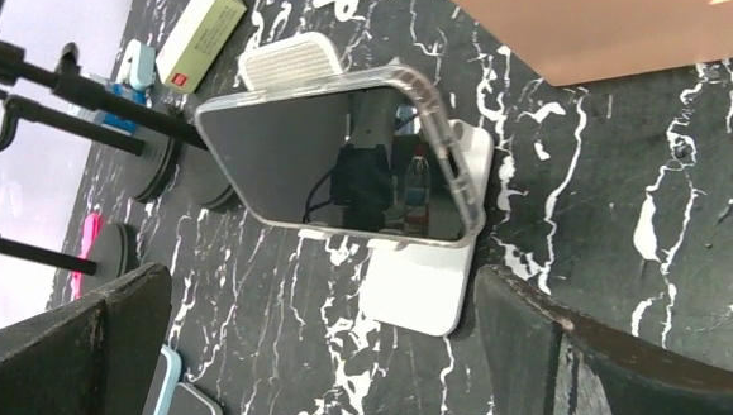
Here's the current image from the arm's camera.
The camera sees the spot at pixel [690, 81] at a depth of 230 mm.
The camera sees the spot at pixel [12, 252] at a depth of 524 mm.
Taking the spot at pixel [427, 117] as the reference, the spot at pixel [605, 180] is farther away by 61 mm.
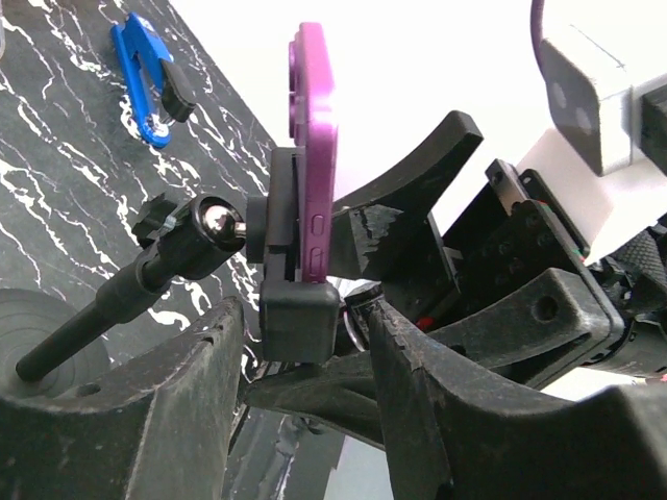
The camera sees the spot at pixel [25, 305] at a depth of 269 mm.
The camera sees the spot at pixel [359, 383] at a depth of 166 mm.
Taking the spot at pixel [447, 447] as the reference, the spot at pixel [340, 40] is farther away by 560 mm.
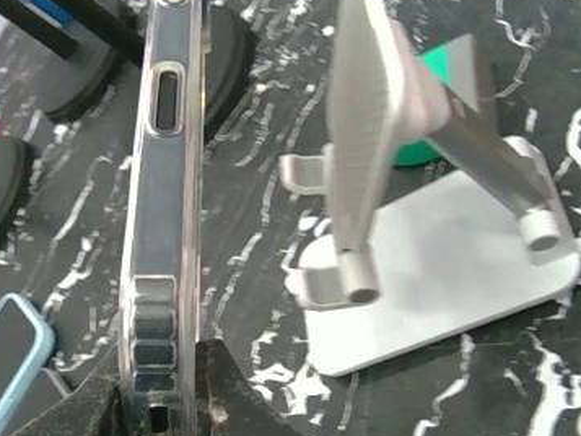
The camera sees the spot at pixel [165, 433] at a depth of 111 mm.
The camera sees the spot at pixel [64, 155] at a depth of 538 mm.
